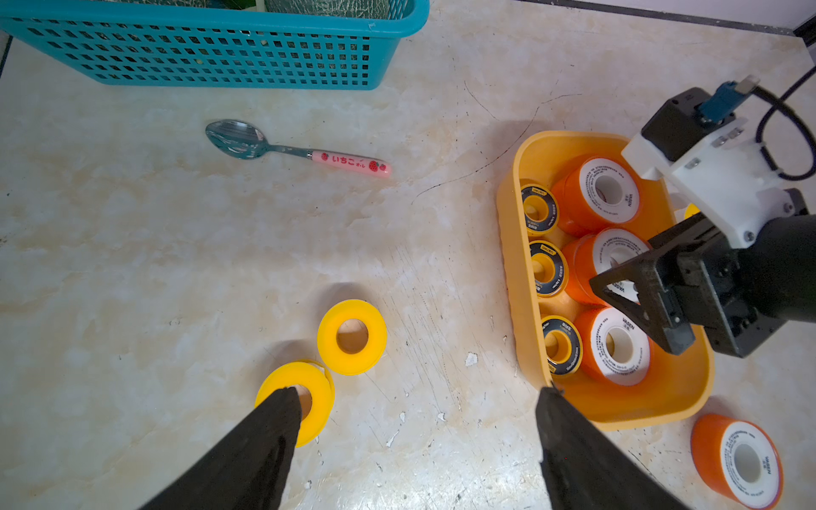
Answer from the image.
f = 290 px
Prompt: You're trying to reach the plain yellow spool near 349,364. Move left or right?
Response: left

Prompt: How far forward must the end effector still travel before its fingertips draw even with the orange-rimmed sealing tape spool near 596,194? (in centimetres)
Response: 20.9 cm

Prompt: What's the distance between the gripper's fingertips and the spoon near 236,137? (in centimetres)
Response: 28.1 cm

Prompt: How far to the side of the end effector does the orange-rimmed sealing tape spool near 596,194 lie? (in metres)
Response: right 0.183 m

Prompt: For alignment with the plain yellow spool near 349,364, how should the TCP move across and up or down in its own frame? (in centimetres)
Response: left 4.9 cm / down 9.7 cm

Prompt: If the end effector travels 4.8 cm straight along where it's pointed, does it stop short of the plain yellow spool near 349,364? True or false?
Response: true

